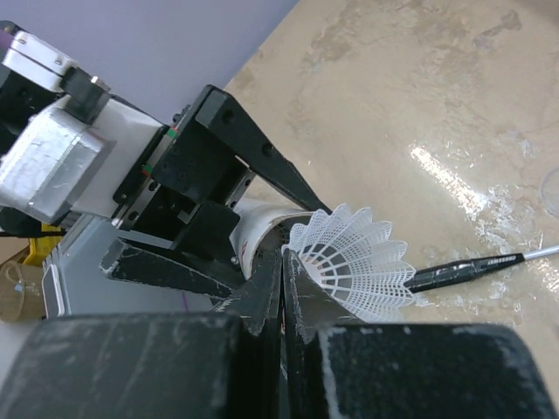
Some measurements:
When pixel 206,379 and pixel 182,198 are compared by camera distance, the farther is pixel 182,198.
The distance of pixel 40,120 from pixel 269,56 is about 59.4 cm.
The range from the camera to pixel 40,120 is 12.8 cm.
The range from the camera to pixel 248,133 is 19.4 cm.
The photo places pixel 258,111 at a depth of 63.6 cm.
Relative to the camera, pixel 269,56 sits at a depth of 65.5 cm.
